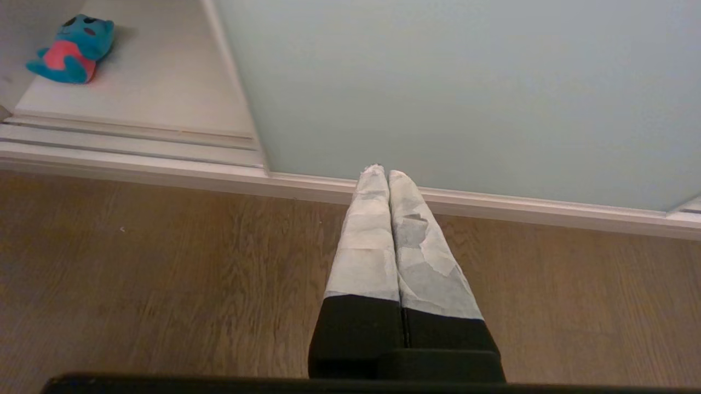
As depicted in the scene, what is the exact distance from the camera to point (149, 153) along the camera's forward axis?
72.2 cm

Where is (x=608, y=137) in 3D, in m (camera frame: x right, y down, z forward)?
(0.384, -0.092, 0.523)

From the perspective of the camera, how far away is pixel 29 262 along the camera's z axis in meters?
0.682

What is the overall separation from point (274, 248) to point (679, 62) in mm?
672

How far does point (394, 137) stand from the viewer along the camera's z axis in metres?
0.557

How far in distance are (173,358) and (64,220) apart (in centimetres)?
37.7

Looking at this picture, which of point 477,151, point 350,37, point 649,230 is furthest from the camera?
point 649,230

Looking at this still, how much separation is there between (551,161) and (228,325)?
636 mm

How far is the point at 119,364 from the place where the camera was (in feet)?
2.018

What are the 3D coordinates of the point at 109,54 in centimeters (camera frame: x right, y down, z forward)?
(-56.2, -33.6, 81.4)

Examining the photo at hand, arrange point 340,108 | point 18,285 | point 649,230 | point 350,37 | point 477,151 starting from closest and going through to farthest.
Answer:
point 350,37 < point 340,108 < point 477,151 < point 18,285 < point 649,230

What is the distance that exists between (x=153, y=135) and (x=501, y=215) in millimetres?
755

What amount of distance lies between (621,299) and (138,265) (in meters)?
0.968

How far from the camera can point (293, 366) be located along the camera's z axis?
2.054 ft

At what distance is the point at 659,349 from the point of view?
2.209 feet

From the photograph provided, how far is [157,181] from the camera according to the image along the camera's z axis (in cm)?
75.4

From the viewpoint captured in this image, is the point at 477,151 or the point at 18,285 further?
the point at 18,285

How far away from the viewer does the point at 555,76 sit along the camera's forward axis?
17.01 inches

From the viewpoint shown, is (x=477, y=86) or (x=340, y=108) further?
(x=340, y=108)

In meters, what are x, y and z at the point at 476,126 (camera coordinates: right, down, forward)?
(0.184, -0.107, 0.521)

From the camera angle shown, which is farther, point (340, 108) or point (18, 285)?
point (18, 285)

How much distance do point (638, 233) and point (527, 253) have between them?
0.270 metres

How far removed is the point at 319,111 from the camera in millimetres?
527
